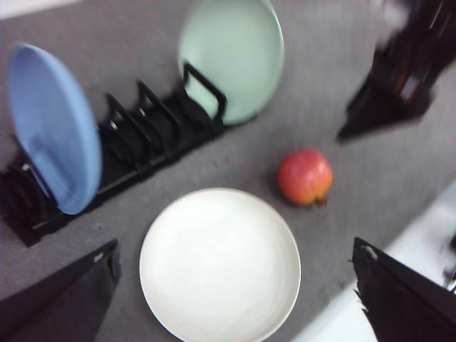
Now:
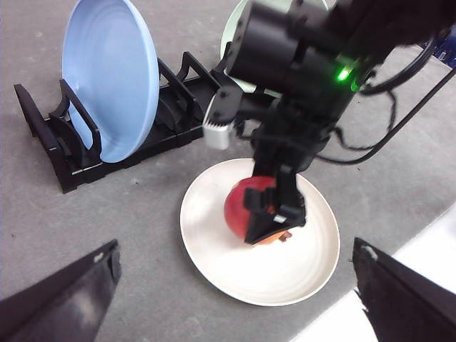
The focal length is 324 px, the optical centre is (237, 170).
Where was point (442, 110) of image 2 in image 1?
hidden
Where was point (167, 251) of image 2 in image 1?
[131, 298]
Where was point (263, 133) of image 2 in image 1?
moved
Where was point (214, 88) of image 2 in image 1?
[170, 120]
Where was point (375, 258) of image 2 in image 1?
on the gripper
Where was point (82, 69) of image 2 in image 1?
[33, 117]
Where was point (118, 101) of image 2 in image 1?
[69, 151]
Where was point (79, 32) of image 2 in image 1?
[23, 83]
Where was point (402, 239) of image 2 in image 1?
hidden
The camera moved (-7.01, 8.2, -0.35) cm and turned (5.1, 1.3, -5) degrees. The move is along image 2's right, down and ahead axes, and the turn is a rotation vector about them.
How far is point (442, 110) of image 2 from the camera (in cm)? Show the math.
Same point in image 1: hidden, so can't triangulate
Depth ≈ 70.5 cm
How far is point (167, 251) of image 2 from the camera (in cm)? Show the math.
Same point in image 1: (131, 298)
Lens distortion: small
Corrected for the turn = (131, 298) rotated by (-5.1, -1.3, 5) degrees = (106, 323)
Shift in y = 323 - 251 = 72 px
Pixels from centre = 323 - 170 = 153 px
Depth = (focal length * move down - pixels from centre * move ahead) / shift = (324 * 8.2 - 153 * (-0.35)) / 72 = (2656.8 - (-53.55)) / 72 = 2710.35 / 72 = 37.6 cm
